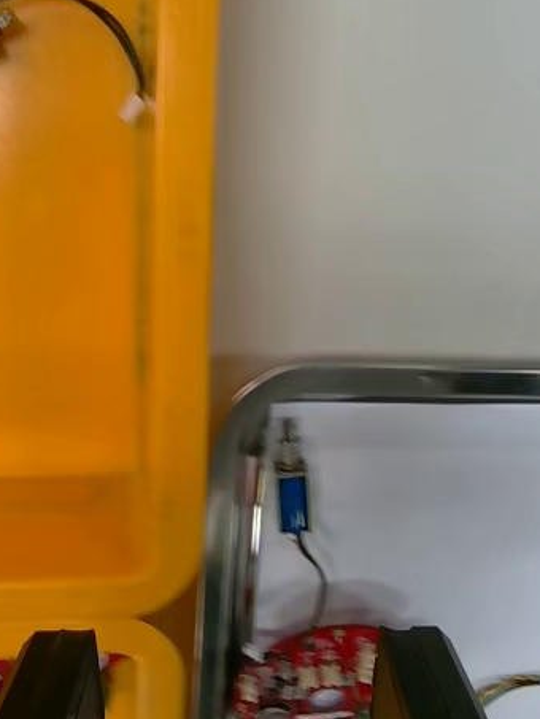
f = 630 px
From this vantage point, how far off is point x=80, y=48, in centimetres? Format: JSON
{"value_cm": 21.2}
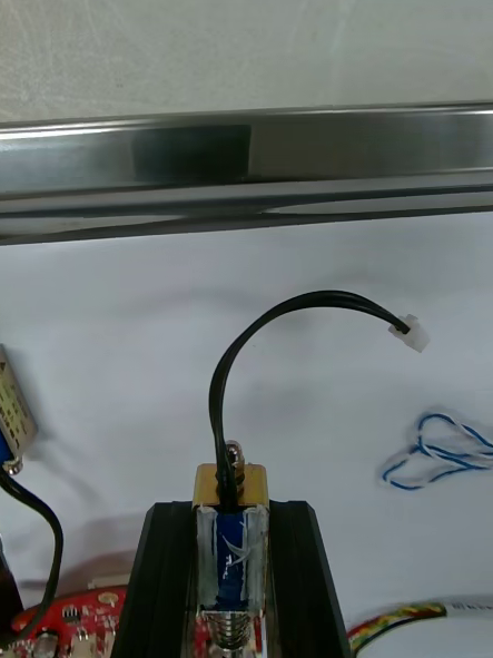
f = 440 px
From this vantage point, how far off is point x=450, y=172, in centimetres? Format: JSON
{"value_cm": 8.1}
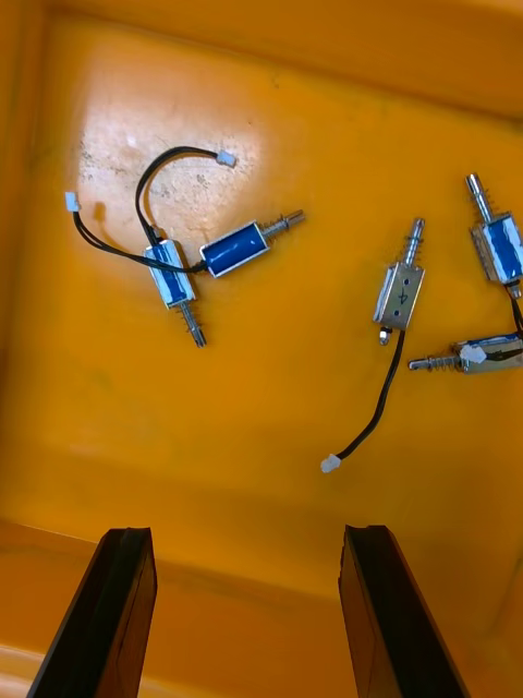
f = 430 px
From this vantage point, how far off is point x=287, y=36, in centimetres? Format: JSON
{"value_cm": 17.7}
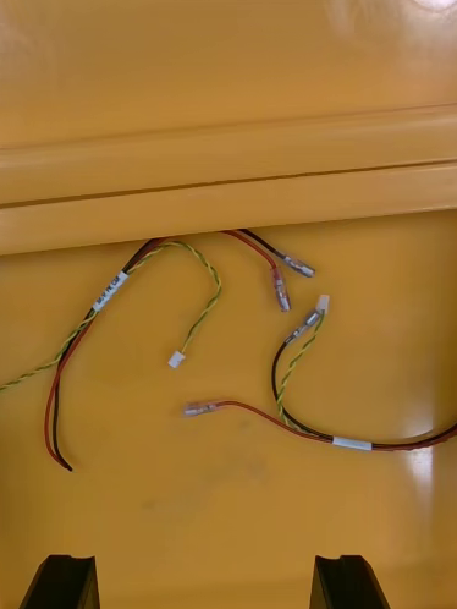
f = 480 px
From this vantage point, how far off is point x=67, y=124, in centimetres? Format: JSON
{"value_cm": 21.2}
